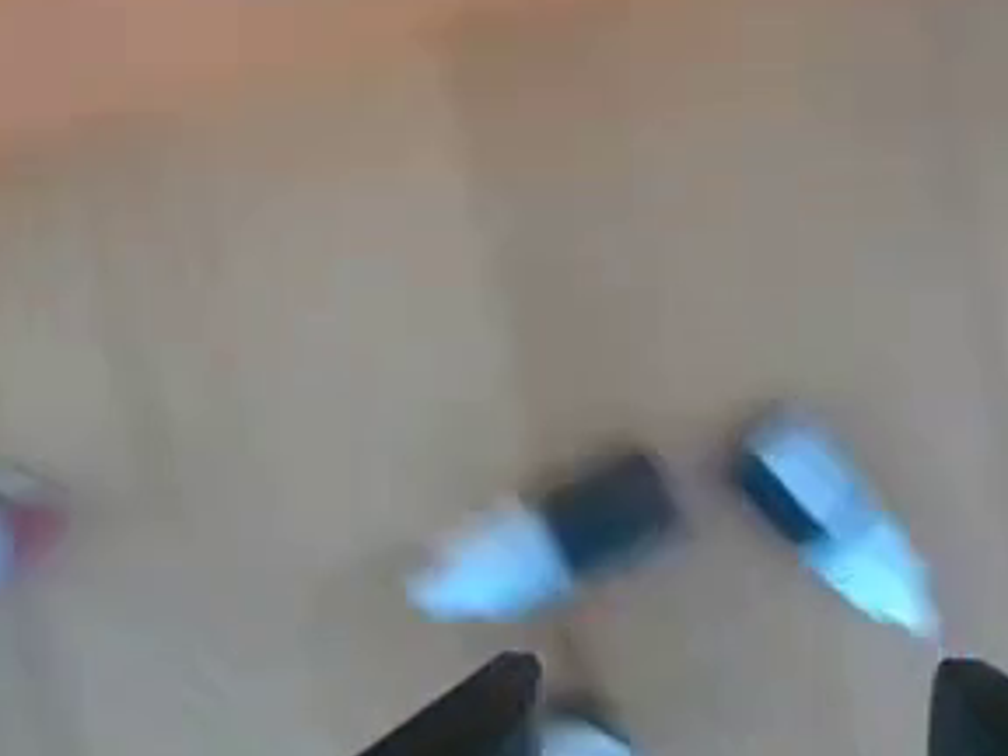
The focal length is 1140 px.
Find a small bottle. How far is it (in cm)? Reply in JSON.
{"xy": [565, 537], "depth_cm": 19.8}
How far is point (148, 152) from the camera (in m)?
0.20
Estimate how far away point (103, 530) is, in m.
0.20
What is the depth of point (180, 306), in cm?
20.2
